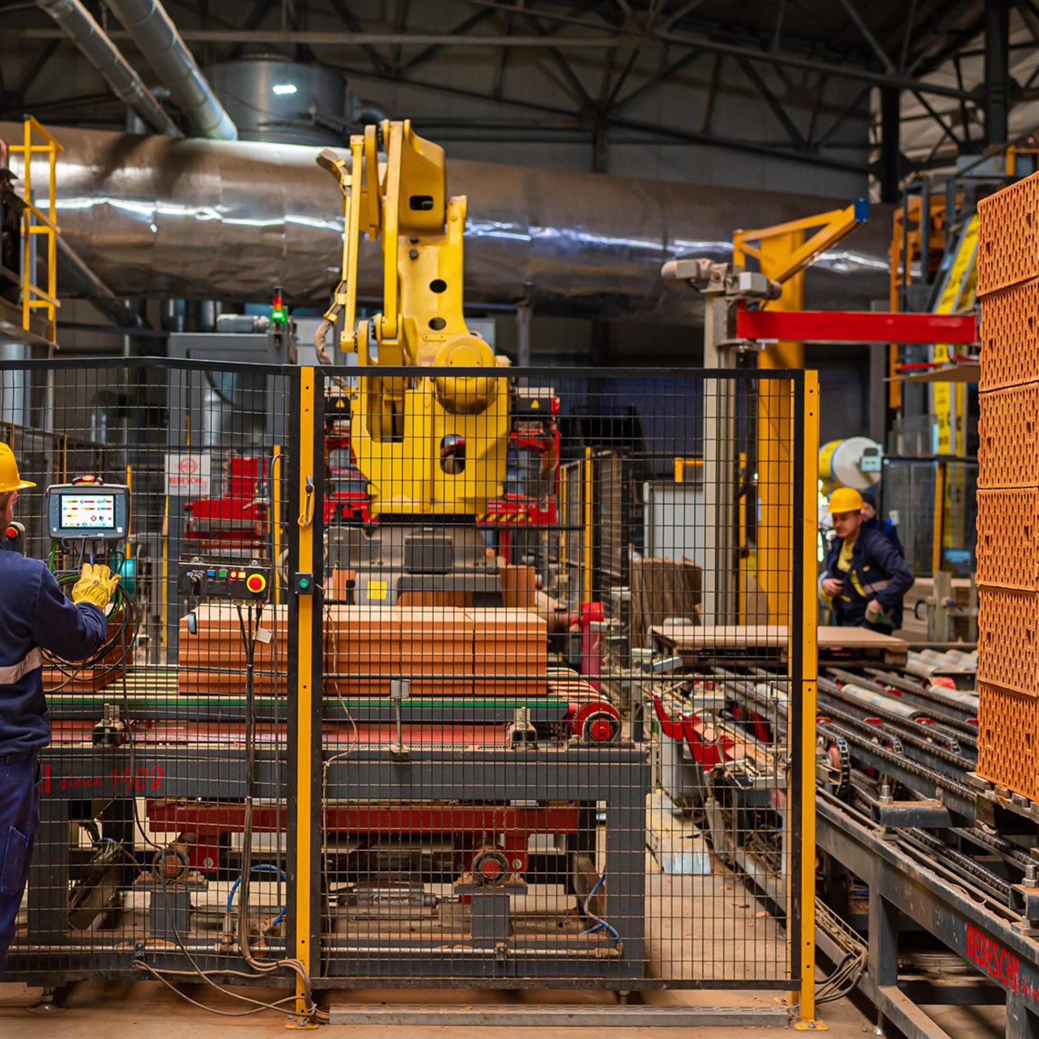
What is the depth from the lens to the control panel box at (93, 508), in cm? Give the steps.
Edge pixels: (47, 511), (129, 511)
Physical span across the line of sight ≈ 27.6 cm
Apparent span = 129 - 47 = 82 px
Focal length ≈ 1280 px
Depth = focal length * physical span / apparent span = 1280 * 27.6 / 82 = 430.8 cm
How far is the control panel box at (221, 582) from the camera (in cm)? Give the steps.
Edge pixels: (177, 581), (273, 582)
Physical span across the line of sight ≈ 33.4 cm
Apparent span = sqrt((273 - 177)^2 + (582 - 581)^2) = 96 px
Depth = focal length * physical span / apparent span = 1280 * 33.4 / 96 = 445.3 cm
